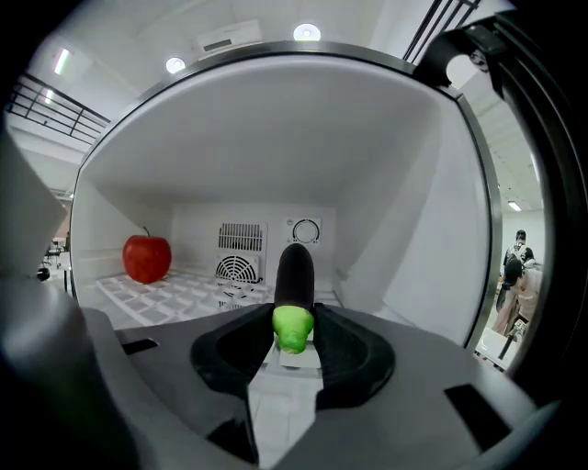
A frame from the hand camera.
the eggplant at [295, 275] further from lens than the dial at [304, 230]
No
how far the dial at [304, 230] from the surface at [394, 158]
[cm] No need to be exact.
Approx. 18 centimetres
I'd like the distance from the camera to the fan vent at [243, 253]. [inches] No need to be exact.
Approx. 9 inches
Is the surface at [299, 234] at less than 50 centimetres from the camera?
Yes
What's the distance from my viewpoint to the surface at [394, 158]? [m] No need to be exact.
Approx. 0.07 metres
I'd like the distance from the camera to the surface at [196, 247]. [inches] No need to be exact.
Approx. 10 inches
